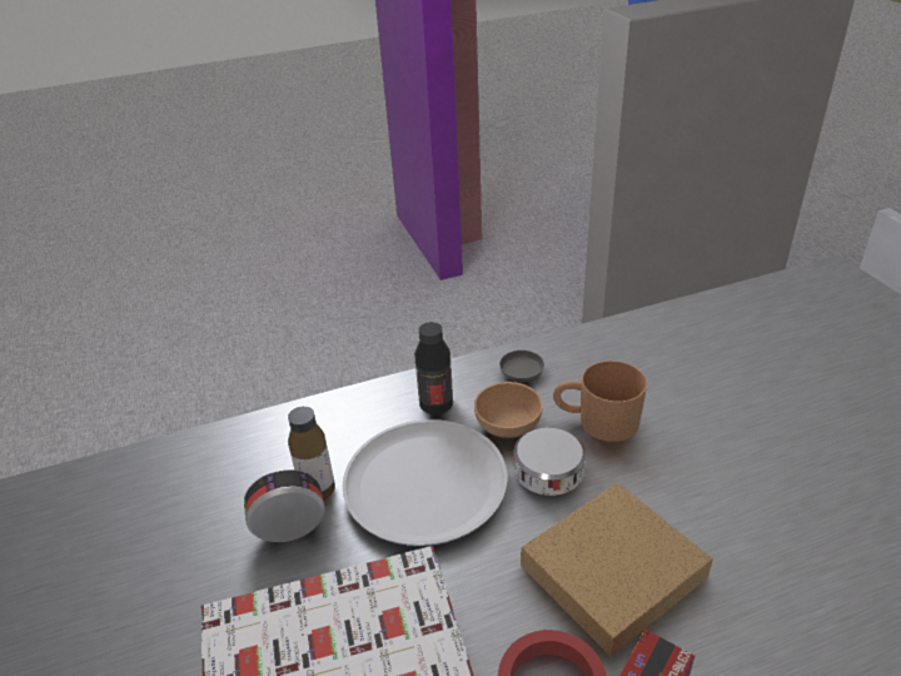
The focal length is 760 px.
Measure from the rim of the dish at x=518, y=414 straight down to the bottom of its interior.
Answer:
Roughly 1.1 inches.
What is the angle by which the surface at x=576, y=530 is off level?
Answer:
Roughly 0°.
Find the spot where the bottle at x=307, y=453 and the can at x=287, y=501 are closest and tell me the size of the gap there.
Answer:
Roughly 0.6 inches.
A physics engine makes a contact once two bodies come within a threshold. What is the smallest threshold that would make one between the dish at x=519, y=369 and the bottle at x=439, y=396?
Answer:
Roughly 3.2 inches.
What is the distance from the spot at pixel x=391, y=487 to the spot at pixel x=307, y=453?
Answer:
Roughly 4.6 inches.
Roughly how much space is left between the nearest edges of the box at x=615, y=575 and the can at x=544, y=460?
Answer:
Roughly 1.6 inches.
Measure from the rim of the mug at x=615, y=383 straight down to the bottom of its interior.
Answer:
Roughly 2.5 inches.
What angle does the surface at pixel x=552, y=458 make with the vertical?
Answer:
Roughly 90°.
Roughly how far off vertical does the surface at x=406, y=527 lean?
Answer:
Roughly 89°.
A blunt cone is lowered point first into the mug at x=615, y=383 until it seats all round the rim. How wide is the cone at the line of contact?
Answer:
Roughly 3.0 inches.
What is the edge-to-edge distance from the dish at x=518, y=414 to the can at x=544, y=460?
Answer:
Roughly 0.4 inches.
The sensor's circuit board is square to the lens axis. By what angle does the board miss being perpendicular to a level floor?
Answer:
Roughly 37°.
